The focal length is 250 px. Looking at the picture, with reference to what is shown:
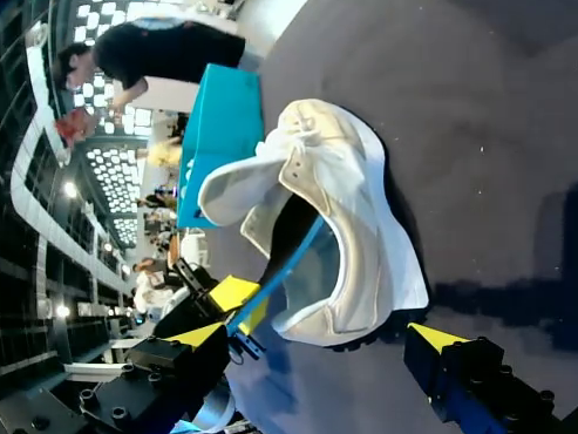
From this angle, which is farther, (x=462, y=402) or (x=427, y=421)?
(x=427, y=421)

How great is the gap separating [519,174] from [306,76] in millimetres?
356

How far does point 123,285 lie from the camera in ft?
18.466

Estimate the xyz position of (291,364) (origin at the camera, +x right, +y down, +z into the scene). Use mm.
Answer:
(-2, 250, 368)

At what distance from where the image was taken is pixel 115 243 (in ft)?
19.555

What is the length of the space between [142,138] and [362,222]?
7458mm

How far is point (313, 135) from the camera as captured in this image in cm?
22.1

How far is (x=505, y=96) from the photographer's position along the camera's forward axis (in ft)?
0.389

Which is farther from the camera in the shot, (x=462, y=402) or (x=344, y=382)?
(x=344, y=382)

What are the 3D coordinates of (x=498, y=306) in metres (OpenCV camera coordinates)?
(0.151, 0.063, 0.122)

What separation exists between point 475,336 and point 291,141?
227mm

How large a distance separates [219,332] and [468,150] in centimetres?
21.1

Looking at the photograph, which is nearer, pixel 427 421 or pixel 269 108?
pixel 427 421

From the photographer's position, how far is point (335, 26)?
311mm

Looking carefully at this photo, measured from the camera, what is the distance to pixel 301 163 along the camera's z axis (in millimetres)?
190

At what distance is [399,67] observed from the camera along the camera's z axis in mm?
212

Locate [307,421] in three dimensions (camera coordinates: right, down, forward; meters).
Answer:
(0.021, 0.352, 0.318)

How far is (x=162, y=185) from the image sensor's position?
6299 millimetres

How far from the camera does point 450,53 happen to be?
15.7 cm

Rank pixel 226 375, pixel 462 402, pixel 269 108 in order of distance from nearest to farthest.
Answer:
pixel 462 402 < pixel 269 108 < pixel 226 375

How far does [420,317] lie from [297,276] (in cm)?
11.8

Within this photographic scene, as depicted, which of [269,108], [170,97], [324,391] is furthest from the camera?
[170,97]

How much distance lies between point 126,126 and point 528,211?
25.011 feet
